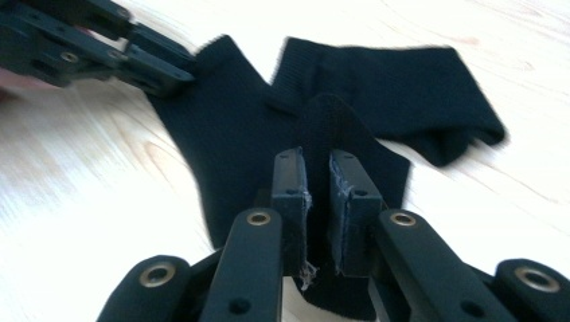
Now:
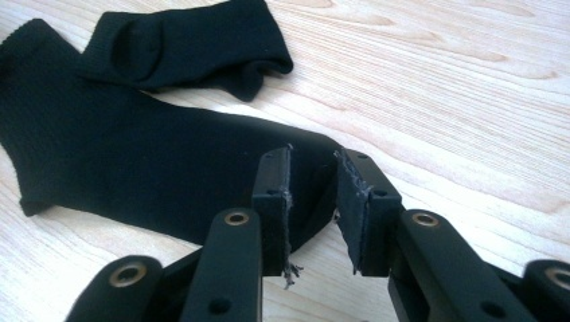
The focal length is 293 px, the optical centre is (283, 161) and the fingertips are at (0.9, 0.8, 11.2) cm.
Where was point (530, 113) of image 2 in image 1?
out of view
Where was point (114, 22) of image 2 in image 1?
[301, 50]
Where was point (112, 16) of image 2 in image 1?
[297, 43]
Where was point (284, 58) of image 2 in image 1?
[500, 132]
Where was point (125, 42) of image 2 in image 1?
[314, 75]
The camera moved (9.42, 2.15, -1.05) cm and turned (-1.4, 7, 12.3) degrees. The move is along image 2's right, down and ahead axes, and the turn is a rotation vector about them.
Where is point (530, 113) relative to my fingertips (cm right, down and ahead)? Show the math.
Same point in image 1: out of view, so can't triangulate
Depth by eye ≈ 18.9 cm
Right of the camera ≈ 16.1 cm
Down from the camera ≈ -3.2 cm
Offset = (right, down, depth) - fingertips = (16.1, -3.2, 18.9) - (0.9, 0.8, 11.2) = (15.2, -4.0, 7.7) cm
Would the fingertips close on that exact spot? no
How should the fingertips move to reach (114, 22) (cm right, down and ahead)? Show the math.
Same point in image 1: (301, 50)
Lens distortion: small
Without the rotation = (301, 50) rotated by (1.4, -7, -12.3) degrees = (240, 44)
Parallax in x = 240 - 114 = 126 px
Pixels from centre = 240 - 283 = -43 px
Depth = (focal length * move right - pixels from centre * move ahead) / parallax = (293 * 9.42 - (-43) * (-1.05)) / 126 = (2760.06 - 45.15) / 126 = 2714.91 / 126 = 21.5 cm
Right of the camera ≈ -12.5 cm
Down from the camera ≈ -10.4 cm
Offset = (right, down, depth) - fingertips = (-12.5, -10.4, 21.5) - (0.9, 0.8, 11.2) = (-13.4, -11.2, 10.3) cm
Would the fingertips close on that exact spot? no
